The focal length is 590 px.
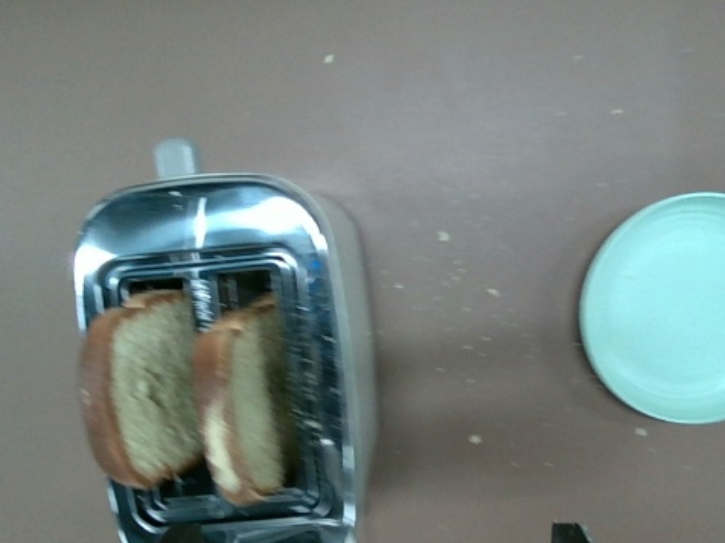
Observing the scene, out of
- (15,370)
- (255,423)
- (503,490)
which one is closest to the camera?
(255,423)

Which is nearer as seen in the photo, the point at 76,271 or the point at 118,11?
the point at 76,271

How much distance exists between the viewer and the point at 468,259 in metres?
0.511

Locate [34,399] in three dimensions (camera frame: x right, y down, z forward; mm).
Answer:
(-297, 117, 555)

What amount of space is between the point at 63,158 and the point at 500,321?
405 mm

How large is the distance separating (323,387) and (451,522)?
265 millimetres

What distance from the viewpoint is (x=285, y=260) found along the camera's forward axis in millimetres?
343

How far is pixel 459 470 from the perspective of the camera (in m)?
0.522

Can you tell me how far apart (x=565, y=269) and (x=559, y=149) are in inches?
4.05

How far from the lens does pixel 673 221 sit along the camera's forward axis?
48.2cm

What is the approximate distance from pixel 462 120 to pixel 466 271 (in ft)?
0.420

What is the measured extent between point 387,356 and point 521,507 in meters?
0.188

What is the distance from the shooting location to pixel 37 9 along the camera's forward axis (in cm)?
53.5

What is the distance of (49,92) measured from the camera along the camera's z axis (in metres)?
0.538

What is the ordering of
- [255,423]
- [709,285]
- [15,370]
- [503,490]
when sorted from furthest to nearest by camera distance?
[15,370] → [503,490] → [709,285] → [255,423]

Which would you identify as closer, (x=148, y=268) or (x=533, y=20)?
(x=148, y=268)

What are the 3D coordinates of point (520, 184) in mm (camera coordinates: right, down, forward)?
(136, -74, 503)

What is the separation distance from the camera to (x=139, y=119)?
0.532 m

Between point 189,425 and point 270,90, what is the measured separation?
0.293 m

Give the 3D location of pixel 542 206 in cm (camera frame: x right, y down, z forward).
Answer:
(15.6, -5.6, 50.2)

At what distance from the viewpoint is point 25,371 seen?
1.819 feet

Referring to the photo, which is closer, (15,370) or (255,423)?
(255,423)

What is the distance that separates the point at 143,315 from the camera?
337 millimetres
